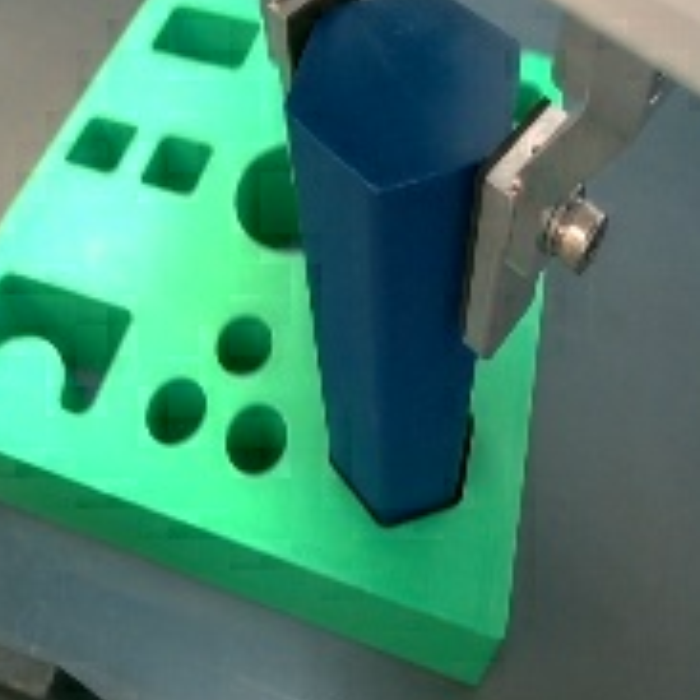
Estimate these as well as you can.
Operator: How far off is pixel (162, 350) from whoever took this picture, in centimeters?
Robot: about 22.7 centimeters
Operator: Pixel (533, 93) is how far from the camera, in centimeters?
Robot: about 29.5 centimeters
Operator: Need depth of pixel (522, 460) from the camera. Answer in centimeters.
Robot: about 20.3 centimeters
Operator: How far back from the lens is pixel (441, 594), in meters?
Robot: about 0.184 meters
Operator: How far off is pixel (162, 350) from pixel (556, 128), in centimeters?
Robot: about 16.6 centimeters
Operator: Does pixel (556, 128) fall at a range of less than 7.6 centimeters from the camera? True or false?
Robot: false
